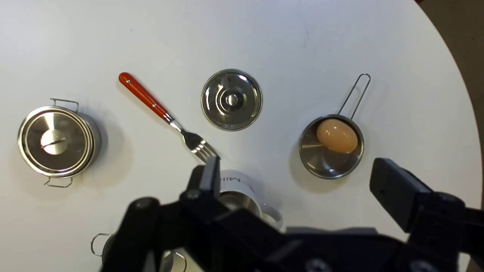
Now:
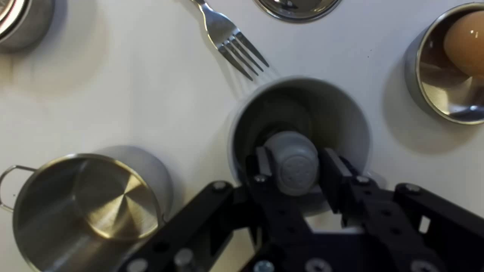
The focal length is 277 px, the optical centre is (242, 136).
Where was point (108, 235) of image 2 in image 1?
hidden
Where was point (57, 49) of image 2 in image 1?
[105, 162]
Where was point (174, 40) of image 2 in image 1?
[168, 149]
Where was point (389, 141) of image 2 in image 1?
[297, 188]
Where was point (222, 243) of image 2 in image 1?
on the gripper
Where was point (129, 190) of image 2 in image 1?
hidden
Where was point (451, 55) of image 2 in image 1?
[320, 142]
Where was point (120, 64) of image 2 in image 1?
[140, 166]
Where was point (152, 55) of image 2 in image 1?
[157, 159]
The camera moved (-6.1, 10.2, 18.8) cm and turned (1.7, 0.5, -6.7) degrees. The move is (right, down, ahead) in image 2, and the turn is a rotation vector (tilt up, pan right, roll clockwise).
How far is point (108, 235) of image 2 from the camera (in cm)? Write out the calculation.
Match in image 1: hidden, so can't triangulate
Depth by eye ≈ 24.7 cm
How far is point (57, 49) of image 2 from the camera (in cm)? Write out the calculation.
Match in image 1: (105, 162)
Lens distortion: small
Corrected for the turn = (105, 162) rotated by (-1.7, -0.5, 6.7) degrees = (99, 154)
Disparity in y = 154 - 49 = 105 px
Pixels from centre = 154 - 136 = 18 px
Depth = (focal length × move down - pixels from centre × move ahead) / disparity = (277 × 10.2 - 18 × 18.8) / 105 = (2825.4 - 338.4) / 105 = 2487 / 105 = 23.7 cm
